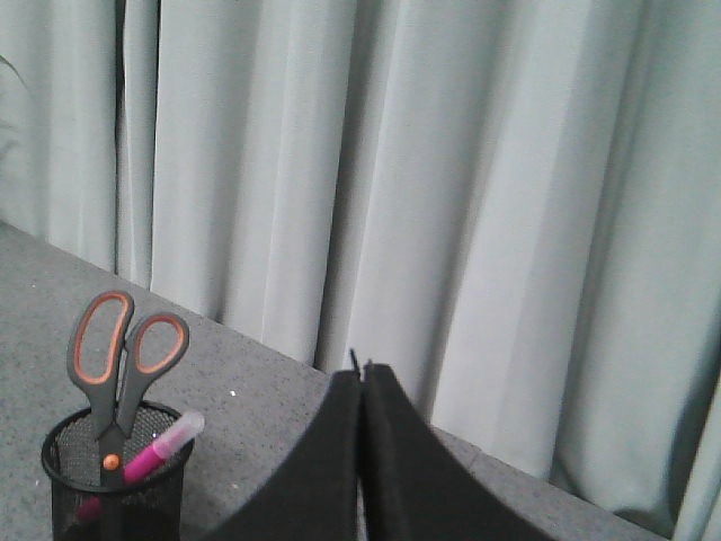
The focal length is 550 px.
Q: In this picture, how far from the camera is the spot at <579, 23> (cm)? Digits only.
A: 44.6
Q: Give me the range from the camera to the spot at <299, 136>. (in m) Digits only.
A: 0.588
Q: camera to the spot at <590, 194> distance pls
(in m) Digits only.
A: 0.488
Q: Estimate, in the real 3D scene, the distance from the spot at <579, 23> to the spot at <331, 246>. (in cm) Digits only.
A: 34.1
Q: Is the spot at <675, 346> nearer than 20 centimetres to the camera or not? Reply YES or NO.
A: NO
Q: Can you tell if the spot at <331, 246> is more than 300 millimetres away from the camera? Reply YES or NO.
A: YES
